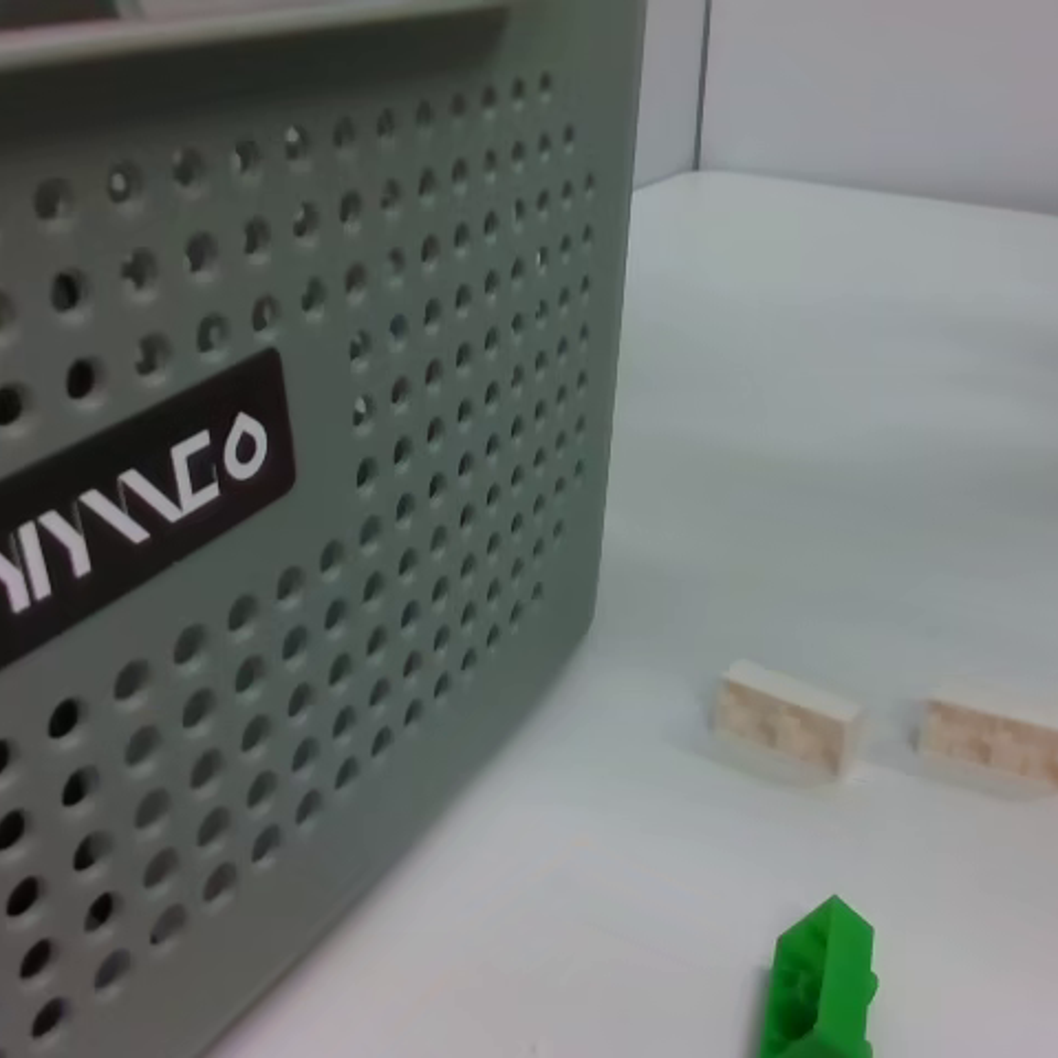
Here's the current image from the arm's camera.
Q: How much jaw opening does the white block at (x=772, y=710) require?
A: 0.7 inches
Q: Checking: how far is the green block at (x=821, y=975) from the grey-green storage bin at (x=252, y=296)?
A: 5.6 inches
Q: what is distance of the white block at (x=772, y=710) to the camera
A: 11.7 inches
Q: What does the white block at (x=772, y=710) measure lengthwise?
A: 1.3 inches
